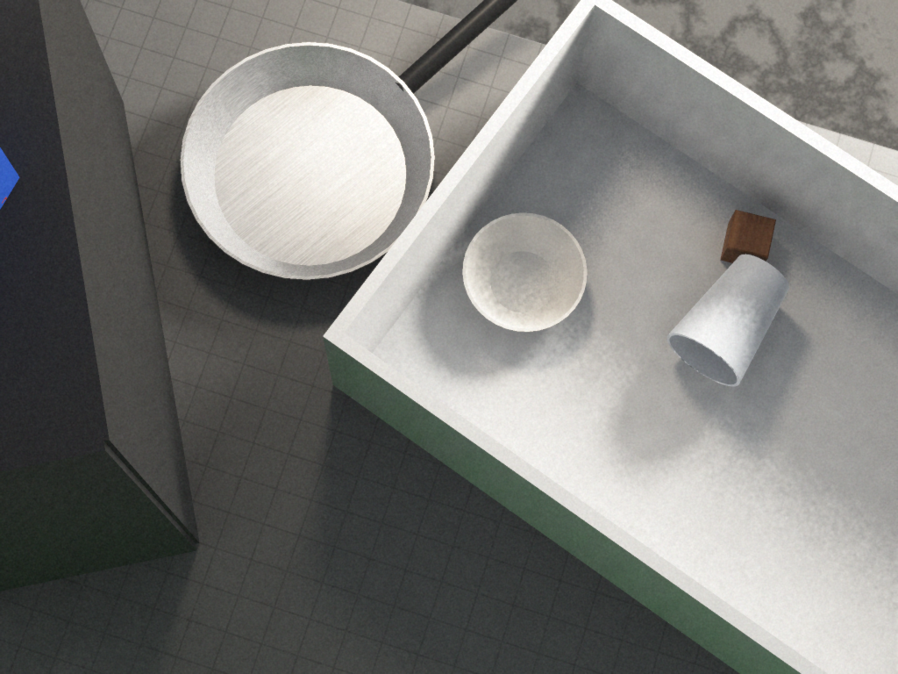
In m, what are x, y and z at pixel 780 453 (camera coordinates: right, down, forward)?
(0.308, 0.108, 1.522)

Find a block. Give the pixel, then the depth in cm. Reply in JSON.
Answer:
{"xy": [747, 236], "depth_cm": 153.6}

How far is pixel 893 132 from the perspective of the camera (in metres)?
2.38

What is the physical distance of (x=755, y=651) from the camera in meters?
1.34

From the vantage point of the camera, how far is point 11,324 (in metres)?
1.07

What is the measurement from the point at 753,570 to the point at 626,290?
288 millimetres

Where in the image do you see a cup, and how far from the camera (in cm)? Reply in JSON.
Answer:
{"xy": [730, 320], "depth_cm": 147.7}

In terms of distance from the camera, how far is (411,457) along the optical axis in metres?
1.52

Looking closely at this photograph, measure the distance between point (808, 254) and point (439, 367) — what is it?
1.223ft

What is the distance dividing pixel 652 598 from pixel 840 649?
189mm

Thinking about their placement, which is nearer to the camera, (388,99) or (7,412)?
(7,412)

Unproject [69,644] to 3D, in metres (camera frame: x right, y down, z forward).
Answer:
(-0.340, 0.276, 1.465)

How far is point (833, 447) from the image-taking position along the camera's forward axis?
152.4cm

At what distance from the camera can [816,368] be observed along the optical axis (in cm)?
154.4

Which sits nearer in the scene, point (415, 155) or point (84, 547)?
point (84, 547)

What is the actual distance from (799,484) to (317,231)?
51.4 cm

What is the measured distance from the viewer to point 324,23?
1.63 m

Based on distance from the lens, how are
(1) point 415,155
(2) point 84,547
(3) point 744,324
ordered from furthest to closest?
(1) point 415,155
(3) point 744,324
(2) point 84,547

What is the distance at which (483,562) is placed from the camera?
149.2cm
